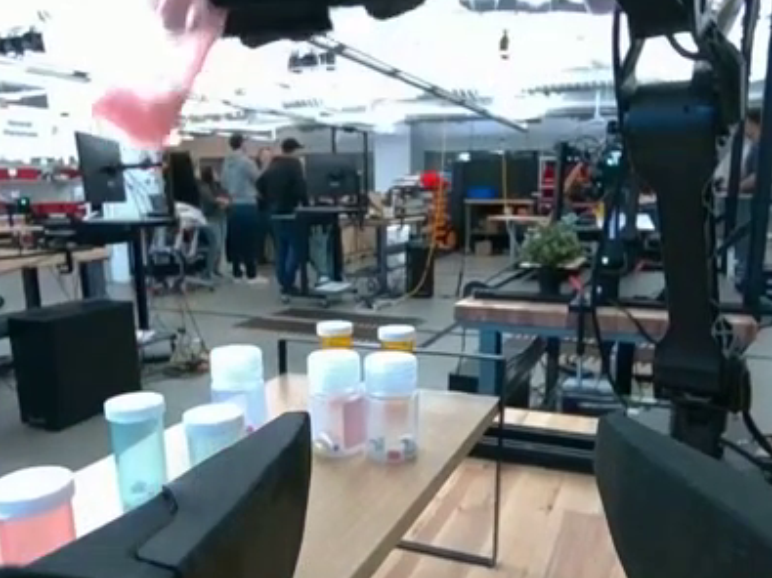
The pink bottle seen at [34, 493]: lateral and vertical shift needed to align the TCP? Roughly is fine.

0.14 metres left / 0.07 metres down.

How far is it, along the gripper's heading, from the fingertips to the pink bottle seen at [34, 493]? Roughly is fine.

0.08 metres.

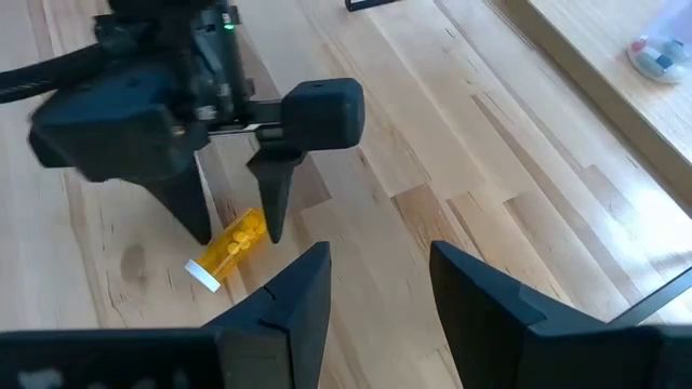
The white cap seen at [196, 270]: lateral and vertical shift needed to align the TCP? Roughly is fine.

0.11 metres left / 0.07 metres down.

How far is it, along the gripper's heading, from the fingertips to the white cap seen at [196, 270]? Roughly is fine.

0.10 metres.

